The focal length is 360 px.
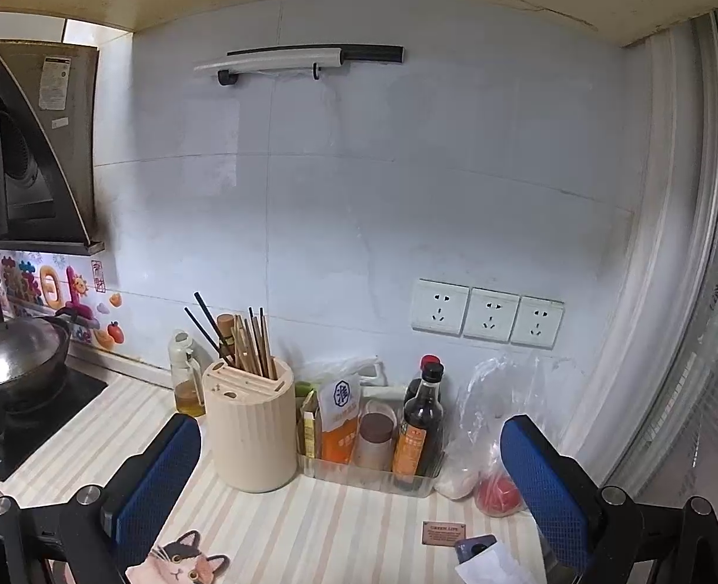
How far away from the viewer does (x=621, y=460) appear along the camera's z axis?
0.450m

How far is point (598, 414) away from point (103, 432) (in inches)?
38.24

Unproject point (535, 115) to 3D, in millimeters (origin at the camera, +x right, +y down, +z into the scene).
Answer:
(281, -286, 483)

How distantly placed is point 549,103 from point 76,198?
899 millimetres

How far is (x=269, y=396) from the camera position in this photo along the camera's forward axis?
0.512m

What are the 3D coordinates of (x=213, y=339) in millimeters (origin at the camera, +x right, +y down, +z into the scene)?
(-309, 98, 726)

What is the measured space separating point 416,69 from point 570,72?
0.261m

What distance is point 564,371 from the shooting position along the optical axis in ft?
2.029

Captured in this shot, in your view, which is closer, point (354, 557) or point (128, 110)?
point (354, 557)

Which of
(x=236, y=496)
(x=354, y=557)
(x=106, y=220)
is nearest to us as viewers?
(x=354, y=557)

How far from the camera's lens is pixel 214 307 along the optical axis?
69.7 cm

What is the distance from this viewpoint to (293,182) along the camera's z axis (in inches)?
23.06

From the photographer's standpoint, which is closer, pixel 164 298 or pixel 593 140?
pixel 593 140

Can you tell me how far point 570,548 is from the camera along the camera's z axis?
0.062 metres

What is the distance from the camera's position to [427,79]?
49.4 cm

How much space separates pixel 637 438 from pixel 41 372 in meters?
1.153

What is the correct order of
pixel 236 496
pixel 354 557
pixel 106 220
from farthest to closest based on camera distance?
pixel 106 220, pixel 236 496, pixel 354 557

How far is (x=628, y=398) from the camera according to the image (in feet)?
1.479

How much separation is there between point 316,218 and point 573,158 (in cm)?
44.7

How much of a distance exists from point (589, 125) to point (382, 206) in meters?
0.388

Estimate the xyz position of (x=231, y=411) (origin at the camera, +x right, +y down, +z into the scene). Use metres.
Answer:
(-0.188, 0.174, 0.491)

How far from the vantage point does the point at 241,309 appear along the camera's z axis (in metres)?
0.688
